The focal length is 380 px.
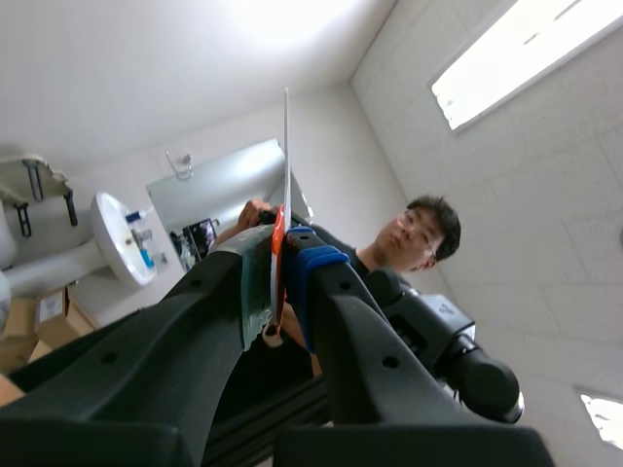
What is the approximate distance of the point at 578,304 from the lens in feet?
5.18

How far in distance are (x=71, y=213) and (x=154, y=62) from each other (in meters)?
1.07

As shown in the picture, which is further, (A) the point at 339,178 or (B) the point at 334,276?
(A) the point at 339,178

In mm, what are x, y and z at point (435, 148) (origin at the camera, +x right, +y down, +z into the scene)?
(621, -437, 1998)

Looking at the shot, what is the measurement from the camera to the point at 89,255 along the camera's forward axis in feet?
6.60

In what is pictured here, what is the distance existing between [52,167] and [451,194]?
2.14 metres

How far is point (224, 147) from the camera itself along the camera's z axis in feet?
7.67

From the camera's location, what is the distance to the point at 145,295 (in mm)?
2152

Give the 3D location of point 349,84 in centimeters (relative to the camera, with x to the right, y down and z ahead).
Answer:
(21.2, -96.7, 248.8)

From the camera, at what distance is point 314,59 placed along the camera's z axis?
204.8 cm

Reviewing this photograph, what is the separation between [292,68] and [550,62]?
1254mm

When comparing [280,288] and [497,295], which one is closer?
[280,288]

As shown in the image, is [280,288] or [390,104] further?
[390,104]

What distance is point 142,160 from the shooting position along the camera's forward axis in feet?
7.48

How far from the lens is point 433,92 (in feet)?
5.97

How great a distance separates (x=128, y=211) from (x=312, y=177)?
112.5 centimetres

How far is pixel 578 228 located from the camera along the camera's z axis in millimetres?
1433
